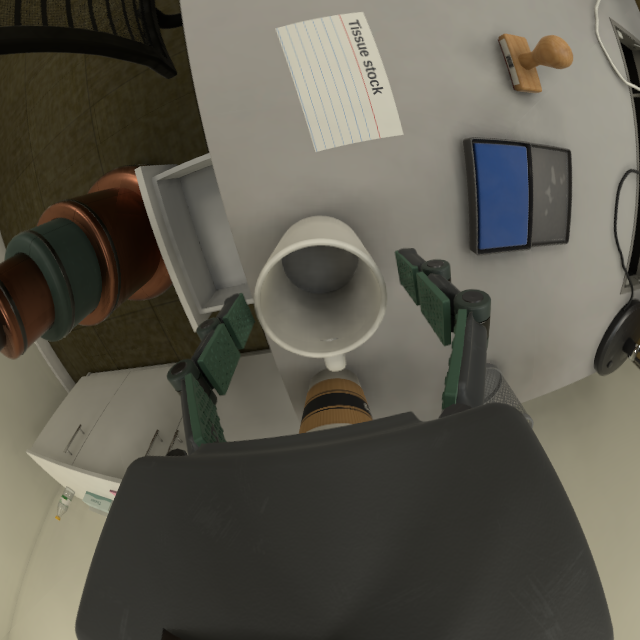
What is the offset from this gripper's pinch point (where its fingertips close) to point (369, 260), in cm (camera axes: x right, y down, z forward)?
(2.7, -1.8, -2.3)

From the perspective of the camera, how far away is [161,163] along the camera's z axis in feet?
2.62

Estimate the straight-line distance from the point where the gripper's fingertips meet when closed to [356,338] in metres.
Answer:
0.04

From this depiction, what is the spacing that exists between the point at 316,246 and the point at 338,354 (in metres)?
0.10

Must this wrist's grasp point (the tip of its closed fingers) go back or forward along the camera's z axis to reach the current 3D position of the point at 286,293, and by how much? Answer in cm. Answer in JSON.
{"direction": "forward", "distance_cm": 5.4}

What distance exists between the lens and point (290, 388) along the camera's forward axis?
12.89 inches

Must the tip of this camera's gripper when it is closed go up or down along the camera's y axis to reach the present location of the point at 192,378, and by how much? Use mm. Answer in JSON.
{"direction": "down", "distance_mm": 41}

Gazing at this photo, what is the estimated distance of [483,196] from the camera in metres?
0.20

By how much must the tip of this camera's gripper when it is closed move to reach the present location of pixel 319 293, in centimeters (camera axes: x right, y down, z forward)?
(-0.1, -1.0, 8.5)

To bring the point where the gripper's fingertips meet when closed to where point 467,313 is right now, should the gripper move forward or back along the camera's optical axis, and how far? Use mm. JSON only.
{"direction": "back", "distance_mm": 74}

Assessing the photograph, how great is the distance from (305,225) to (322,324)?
0.07 meters

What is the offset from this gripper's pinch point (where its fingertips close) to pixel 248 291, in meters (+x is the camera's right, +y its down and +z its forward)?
(-0.180, -0.057, 0.501)

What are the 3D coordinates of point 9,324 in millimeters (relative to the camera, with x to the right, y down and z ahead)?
(-601, 9, 282)

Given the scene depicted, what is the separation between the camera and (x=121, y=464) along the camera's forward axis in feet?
2.31

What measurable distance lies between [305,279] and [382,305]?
10.4 cm

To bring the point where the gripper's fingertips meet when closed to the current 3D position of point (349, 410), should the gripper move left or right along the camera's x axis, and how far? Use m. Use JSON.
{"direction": "right", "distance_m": 0.027}

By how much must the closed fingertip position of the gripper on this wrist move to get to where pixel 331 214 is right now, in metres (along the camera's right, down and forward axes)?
(0.009, -0.076, 0.054)

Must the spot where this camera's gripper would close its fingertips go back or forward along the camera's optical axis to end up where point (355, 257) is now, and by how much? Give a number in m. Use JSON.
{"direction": "forward", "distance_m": 0.067}

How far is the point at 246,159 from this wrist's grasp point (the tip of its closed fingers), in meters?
0.14

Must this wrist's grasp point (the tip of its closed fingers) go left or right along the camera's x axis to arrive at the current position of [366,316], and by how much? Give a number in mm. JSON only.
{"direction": "right", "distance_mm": 31}
